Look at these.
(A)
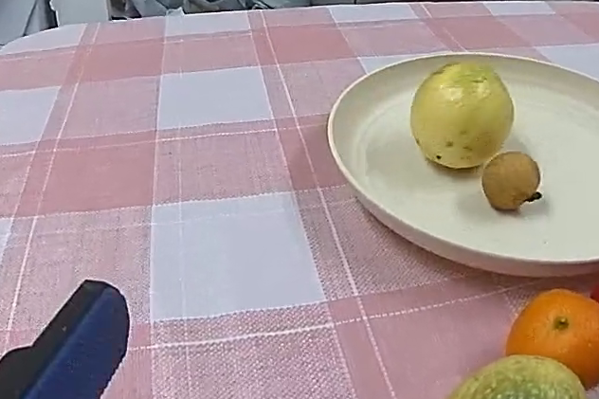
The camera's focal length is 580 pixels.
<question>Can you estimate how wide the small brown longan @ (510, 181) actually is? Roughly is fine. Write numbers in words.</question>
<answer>Twenty-nine millimetres.</answer>
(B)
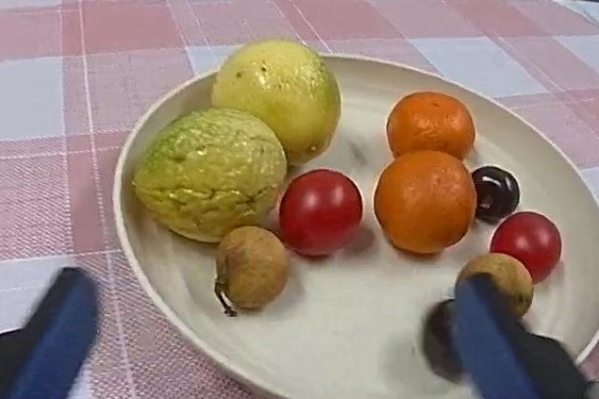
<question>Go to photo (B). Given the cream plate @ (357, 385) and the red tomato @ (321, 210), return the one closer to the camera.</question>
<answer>The cream plate.</answer>
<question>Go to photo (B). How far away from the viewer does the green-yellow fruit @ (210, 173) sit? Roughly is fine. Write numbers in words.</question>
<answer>One hundred ninety-one millimetres.</answer>
